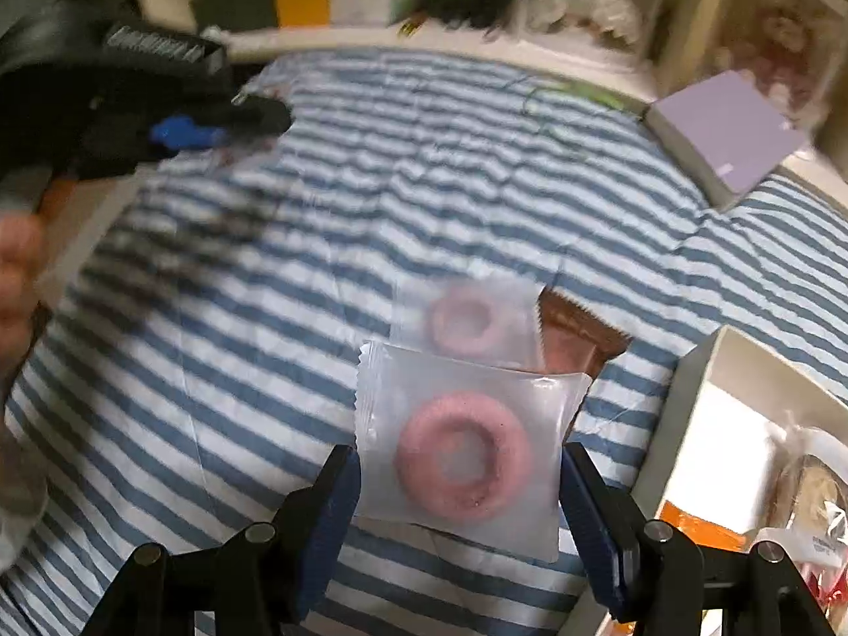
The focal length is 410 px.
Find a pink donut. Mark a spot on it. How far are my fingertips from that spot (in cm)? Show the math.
Where the fingertips would meet: at (460, 460), depth ≈ 12.9 cm
Pink donut: at (439, 422), depth ≈ 12.7 cm
Ahead = object depth − fingertip depth = 12.7 − 12.9 = -0.2 cm
Right of the fingertips ≈ -0.6 cm
Down from the fingertips ≈ -1.3 cm
Straight-line distance = √(ahead² + right² + down²) = √((-0.2)² + (-0.6)² + (-1.3)²) = 1.4 cm
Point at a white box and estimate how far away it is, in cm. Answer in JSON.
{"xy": [711, 446], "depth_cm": 19.9}
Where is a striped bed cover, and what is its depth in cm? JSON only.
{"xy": [186, 389], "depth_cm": 19.2}
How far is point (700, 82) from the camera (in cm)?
26.6
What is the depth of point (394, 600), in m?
0.17
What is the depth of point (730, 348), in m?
0.19
